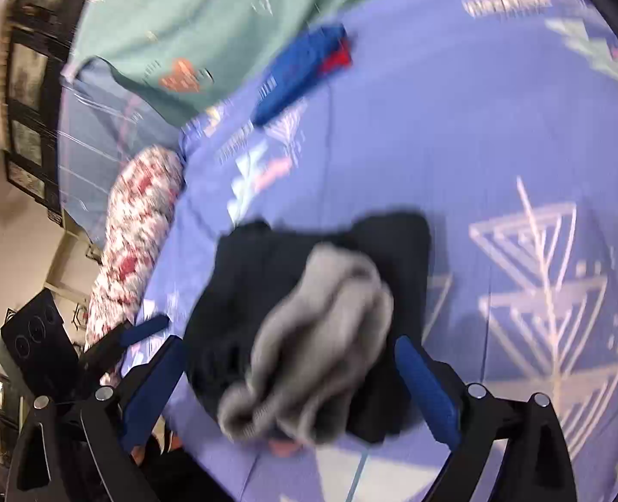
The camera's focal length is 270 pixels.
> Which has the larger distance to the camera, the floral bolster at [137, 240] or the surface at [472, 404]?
floral bolster at [137, 240]
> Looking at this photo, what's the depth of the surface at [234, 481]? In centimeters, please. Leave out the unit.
16.9
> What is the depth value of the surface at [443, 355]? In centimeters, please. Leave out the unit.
14.3
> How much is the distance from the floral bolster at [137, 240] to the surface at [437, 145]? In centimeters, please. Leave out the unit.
79.3
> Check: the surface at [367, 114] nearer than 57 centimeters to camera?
Yes
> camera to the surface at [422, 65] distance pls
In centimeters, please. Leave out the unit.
26.0
